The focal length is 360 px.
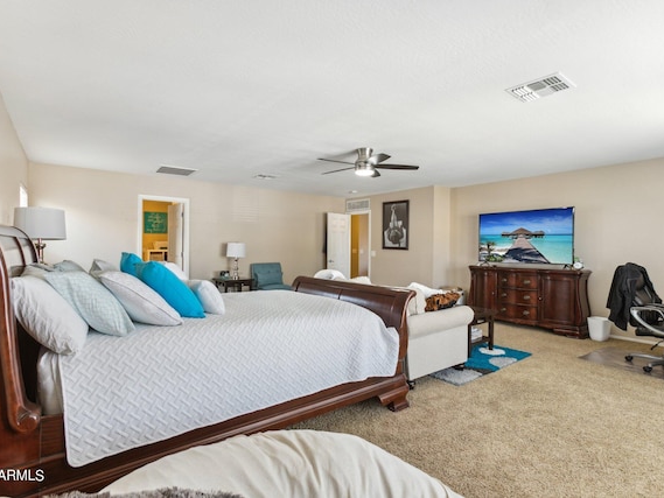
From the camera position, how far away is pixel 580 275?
194 inches

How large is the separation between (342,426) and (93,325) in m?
1.60

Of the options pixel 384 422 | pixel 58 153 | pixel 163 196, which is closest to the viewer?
pixel 384 422

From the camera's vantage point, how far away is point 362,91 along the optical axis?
269 centimetres

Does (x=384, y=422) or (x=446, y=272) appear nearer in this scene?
(x=384, y=422)

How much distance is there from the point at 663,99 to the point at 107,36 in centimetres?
390

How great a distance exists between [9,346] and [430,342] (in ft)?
8.82

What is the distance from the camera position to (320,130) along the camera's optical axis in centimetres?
356

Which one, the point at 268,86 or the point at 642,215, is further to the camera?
the point at 642,215

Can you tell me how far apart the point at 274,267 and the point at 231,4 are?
5.53 m

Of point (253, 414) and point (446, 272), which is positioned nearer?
point (253, 414)

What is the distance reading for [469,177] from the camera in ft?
19.2

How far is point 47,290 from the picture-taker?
151cm

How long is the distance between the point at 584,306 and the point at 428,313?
343 cm

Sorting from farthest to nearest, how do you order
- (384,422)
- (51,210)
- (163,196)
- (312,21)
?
1. (163,196)
2. (51,210)
3. (384,422)
4. (312,21)

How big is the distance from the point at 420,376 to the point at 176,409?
6.56 ft

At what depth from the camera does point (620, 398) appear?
286cm

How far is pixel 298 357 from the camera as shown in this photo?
2075 mm

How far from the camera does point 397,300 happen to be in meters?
2.63

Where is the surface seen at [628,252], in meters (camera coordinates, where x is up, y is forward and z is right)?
(-0.05, 4.79, 3.98)

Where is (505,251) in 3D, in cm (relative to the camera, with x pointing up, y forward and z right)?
(-4, 589, 287)

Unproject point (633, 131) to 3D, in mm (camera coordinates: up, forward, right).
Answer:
(1157, 3498, 2956)

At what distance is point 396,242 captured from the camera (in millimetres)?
7333
